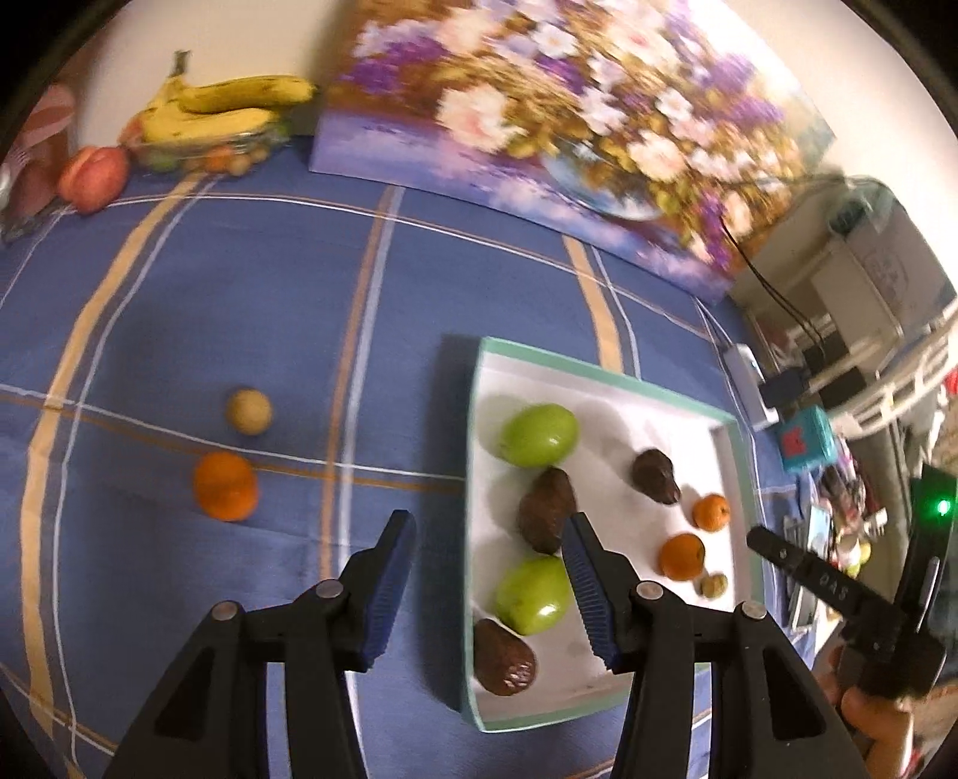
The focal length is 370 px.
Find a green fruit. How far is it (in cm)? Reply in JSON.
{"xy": [540, 436], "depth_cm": 20.9}
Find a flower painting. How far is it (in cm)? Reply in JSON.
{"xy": [650, 130], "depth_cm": 27.3}
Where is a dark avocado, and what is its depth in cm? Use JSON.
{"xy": [546, 504], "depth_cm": 19.8}
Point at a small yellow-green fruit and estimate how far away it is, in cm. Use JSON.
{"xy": [247, 407], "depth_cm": 16.5}
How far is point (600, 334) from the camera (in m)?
0.315
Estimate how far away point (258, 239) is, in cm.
22.5
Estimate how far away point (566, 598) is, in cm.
17.7
